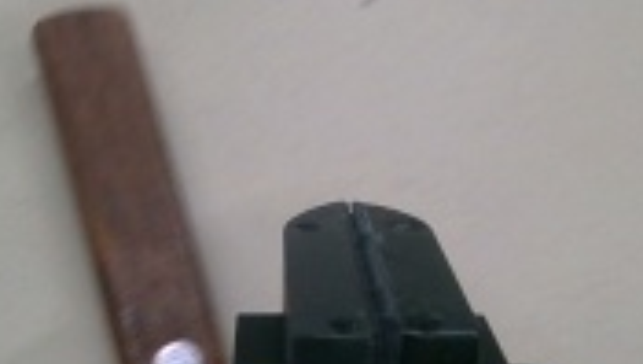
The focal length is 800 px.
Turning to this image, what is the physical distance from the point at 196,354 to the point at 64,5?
0.231 ft

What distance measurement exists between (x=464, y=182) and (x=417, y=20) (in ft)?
0.11

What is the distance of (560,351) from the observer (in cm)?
12.9

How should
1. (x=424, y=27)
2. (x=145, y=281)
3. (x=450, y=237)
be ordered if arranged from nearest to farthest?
(x=145, y=281)
(x=450, y=237)
(x=424, y=27)

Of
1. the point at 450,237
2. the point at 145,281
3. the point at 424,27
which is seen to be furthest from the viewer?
the point at 424,27

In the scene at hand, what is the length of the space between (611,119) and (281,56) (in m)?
0.06

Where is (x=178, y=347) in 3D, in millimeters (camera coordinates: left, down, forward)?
(20, 24, 111)

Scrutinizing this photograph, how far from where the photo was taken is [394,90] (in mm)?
147

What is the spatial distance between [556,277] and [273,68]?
2.38 inches

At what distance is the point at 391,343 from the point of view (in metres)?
0.08

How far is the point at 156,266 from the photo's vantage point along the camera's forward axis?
4.57 inches

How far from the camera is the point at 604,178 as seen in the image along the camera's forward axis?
0.479 ft

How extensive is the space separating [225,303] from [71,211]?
0.094 feet

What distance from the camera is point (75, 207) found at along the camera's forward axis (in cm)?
12.4

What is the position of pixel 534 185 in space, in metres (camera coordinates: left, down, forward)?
(-0.037, 0.001, 0.143)

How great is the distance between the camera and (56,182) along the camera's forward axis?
126 millimetres

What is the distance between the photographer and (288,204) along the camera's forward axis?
13.2 centimetres

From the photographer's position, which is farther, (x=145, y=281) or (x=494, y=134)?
(x=494, y=134)

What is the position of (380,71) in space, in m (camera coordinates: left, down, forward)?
(-0.010, -0.020, 0.148)

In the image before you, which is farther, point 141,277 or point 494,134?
point 494,134

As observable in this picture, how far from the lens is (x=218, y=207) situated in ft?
0.42

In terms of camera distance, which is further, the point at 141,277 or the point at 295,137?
the point at 295,137

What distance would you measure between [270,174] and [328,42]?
1.19 inches
